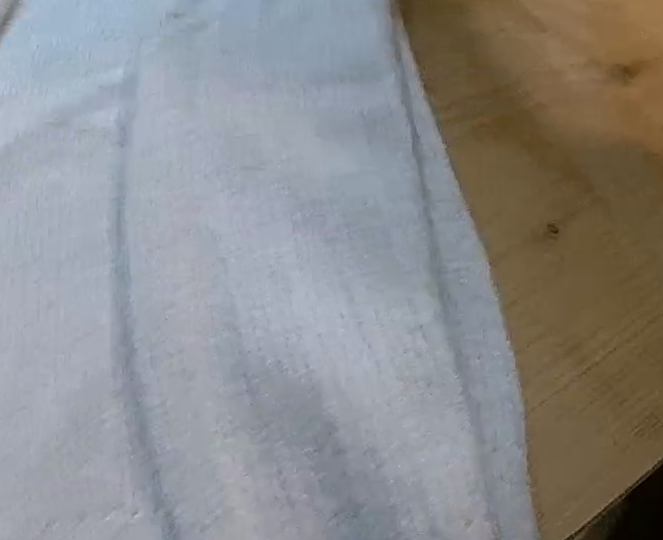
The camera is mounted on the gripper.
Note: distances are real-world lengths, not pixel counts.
Please compute the straight-line distance between the point at (556, 197) and the point at (330, 532). No need to be exact. Don't use digits.
Answer: Twelve centimetres.
Tell me which of the point at (659, 15) and the point at (330, 532) is more distant from the lens.
Answer: The point at (659, 15).
what depth is the point at (36, 72) at
No need to be exact. Don't use digits.
Answer: Nineteen centimetres.
What's the camera depth reading for the point at (507, 232)? No need to be exact. Don't use digits.
Answer: Seventeen centimetres.
Find the depth of the point at (259, 387). No need to be exact. Don't use digits.
Answer: Thirteen centimetres.
